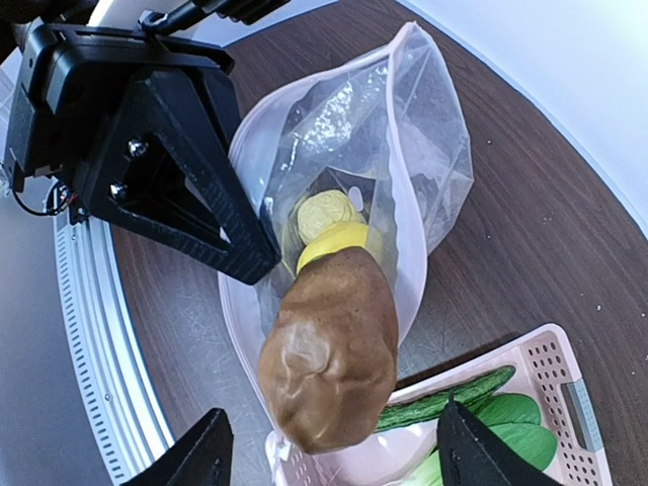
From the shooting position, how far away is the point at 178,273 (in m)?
0.424

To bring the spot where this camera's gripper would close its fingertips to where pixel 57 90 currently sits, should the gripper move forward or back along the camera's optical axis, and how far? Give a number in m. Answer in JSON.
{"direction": "back", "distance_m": 0.021}

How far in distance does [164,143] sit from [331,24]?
2.158ft

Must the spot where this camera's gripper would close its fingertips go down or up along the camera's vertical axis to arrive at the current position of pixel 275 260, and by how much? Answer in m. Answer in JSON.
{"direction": "up", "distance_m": 0.048}

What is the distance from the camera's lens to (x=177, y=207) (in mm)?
128

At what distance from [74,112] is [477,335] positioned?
1.302ft

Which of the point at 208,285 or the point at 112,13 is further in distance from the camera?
the point at 208,285

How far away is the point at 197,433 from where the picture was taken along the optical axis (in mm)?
74

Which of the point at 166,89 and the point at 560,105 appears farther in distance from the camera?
the point at 560,105

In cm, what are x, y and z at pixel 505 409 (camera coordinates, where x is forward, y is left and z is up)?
(27.7, -17.2, -16.5)

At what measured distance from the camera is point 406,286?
11.9cm

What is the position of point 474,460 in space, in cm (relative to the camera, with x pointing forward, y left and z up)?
(6.3, -3.4, -5.1)

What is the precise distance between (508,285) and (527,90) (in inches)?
14.24

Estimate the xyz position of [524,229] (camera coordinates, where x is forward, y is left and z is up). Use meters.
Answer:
(0.396, -0.254, 0.015)

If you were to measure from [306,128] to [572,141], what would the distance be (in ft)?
1.756

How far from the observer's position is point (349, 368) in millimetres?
94

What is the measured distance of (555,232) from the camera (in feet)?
1.277

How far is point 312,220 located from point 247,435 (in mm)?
324

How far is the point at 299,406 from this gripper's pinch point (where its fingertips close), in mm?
12

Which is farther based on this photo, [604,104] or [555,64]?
[555,64]

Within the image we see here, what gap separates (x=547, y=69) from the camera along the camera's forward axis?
0.433 metres

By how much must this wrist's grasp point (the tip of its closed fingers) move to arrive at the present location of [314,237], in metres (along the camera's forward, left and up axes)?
(0.030, 0.007, 0.056)

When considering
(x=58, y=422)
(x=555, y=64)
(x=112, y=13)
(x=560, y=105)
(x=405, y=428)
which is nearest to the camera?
(x=112, y=13)

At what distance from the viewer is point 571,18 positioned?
0.335m

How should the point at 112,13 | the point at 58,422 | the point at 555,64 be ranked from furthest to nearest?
the point at 555,64
the point at 58,422
the point at 112,13

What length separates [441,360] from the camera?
0.350m

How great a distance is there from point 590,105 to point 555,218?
0.653 feet
